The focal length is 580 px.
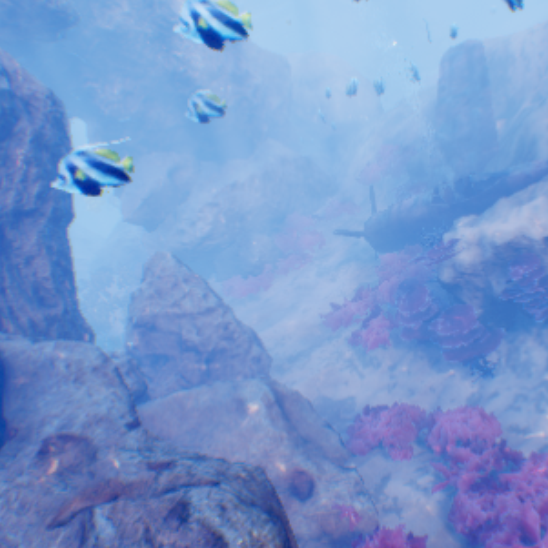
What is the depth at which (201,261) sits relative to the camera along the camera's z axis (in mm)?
24883

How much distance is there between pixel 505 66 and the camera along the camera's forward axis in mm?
19400

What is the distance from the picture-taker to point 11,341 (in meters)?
9.51

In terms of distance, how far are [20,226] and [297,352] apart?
7472 mm

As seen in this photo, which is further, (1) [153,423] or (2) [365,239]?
(2) [365,239]

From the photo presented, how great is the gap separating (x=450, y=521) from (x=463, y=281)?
5.96m

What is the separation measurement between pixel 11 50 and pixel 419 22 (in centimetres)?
4614

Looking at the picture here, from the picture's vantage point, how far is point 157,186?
2379 cm

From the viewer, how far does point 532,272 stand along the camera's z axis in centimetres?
1133

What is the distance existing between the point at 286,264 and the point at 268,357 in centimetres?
762

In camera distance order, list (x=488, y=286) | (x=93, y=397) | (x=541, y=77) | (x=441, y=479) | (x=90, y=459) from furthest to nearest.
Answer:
(x=541, y=77) > (x=488, y=286) > (x=441, y=479) > (x=93, y=397) > (x=90, y=459)

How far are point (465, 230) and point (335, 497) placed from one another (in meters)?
6.88

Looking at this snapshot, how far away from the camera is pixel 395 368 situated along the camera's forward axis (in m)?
13.6

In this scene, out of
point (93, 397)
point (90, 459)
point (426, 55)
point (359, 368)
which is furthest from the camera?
point (426, 55)

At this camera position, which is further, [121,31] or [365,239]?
[121,31]

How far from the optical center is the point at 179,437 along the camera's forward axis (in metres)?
11.2

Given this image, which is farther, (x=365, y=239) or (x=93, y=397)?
(x=365, y=239)

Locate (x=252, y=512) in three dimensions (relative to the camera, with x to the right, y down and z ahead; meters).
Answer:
(-0.15, 2.18, 5.49)

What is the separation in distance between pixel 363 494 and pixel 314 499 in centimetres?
79

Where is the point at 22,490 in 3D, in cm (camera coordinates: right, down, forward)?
(-257, 229, 680)

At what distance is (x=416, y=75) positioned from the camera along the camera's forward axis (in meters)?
15.0

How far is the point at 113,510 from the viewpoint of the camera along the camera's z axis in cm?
589

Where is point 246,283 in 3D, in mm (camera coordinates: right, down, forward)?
(-803, 319, 21588)
